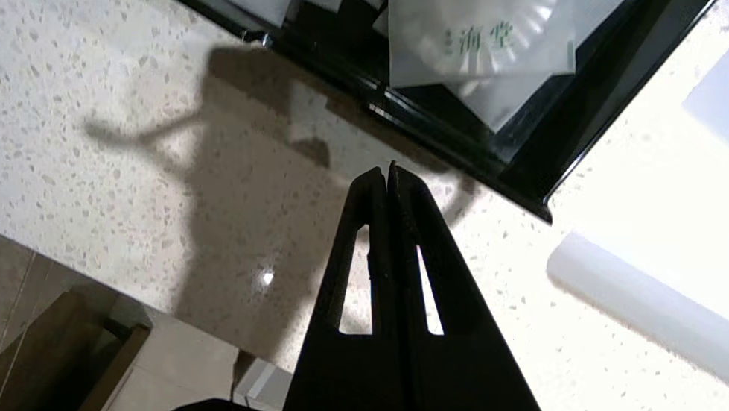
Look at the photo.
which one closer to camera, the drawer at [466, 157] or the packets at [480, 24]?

packets

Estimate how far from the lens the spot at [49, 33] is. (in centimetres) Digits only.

21.4

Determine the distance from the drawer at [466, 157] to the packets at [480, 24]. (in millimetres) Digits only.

56

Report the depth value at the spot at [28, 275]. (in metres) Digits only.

0.603

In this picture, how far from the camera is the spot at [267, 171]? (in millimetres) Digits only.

241

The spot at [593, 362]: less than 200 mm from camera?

No.

